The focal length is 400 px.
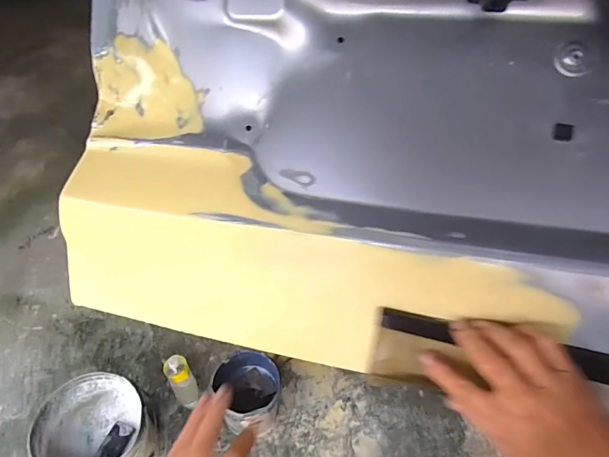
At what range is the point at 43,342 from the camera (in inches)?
66.40

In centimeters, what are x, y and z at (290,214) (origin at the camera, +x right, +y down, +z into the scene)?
(-1.4, -1.5, 40.9)

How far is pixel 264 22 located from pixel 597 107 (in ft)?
1.112

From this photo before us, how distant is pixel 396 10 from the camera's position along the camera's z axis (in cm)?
40.3

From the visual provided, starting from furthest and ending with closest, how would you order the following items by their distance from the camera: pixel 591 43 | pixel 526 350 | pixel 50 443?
pixel 50 443
pixel 591 43
pixel 526 350

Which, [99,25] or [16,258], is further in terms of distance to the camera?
[16,258]

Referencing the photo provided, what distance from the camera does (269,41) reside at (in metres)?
0.431

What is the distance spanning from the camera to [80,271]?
509 mm

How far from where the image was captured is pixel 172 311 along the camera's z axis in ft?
1.691

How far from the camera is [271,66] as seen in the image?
436 millimetres

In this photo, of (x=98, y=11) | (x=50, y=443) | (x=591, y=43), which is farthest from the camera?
(x=50, y=443)

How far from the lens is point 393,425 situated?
1.458 metres

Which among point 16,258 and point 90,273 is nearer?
point 90,273

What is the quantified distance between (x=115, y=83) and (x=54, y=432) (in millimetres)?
1190

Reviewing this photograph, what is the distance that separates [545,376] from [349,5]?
384mm

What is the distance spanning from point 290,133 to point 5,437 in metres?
1.635

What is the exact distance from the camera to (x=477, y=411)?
348 millimetres

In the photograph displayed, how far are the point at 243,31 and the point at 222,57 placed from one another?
3.6cm

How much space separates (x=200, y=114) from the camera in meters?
0.466

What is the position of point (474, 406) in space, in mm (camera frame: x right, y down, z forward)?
(147, 153, 349)

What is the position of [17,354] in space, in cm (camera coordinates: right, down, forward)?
(-117.2, 51.4, 165.1)

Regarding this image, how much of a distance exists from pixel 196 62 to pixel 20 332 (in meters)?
1.765

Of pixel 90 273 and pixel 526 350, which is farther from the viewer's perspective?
pixel 90 273
